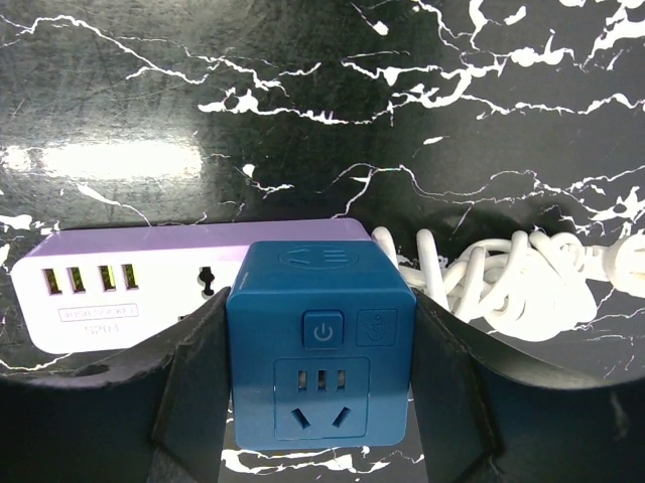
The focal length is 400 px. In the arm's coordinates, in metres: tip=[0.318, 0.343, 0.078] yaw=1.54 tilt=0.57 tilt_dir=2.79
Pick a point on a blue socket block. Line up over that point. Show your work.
Blue socket block: at (320, 311)
Spot straight below the gripper: (321, 297)
Gap right in the picture ≈ -0.006 m
Gap up in the picture ≈ 0.012 m, ignoring height (the point only appears below the landing spot because of the viewpoint)
Picture right, in the arm's axes = (cos(yaw), sin(yaw)) = (cos(1.54), sin(1.54)) = (0.031, 1.000)
Picture up, in the arm's axes = (-sin(yaw), cos(yaw)) = (-1.000, 0.031)
Move = gap right × picture right + gap up × picture up = -0.006 × (0.031, 1.000) + 0.012 × (-1.000, 0.031) = (-0.012, -0.006) m
New position = tip + move = (0.318, 0.343) + (-0.012, -0.006) = (0.306, 0.337) m
Distance to move = √((-0.012)² + (-0.006)²) = 0.013 m
Lined up before moving (within 0.02 m)? 0.013 < 0.02, so yes
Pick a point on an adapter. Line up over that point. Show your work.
Adapter: at (104, 289)
Spot straight below the gripper: (321, 297)
Gap right in the picture ≈ -0.089 m
Gap up in the picture ≈ -0.006 m, ignoring height (the point only appears above the landing spot because of the viewpoint)
Picture right, in the arm's axes = (cos(yaw), sin(yaw)) = (cos(1.54), sin(1.54)) = (0.031, 1.000)
Picture up, in the arm's axes = (-sin(yaw), cos(yaw)) = (-1.000, 0.031)
Move = gap right × picture right + gap up × picture up = -0.089 × (0.031, 1.000) + (-0.006) × (-1.000, 0.031) = (0.003, -0.089) m
New position = tip + move = (0.318, 0.343) + (0.003, -0.089) = (0.321, 0.254) m
Distance to move = √(0.003² + (-0.089)²) = 0.089 m
Lined up before moving (within 0.02 m)? 0.089 ≥ 0.02, so no
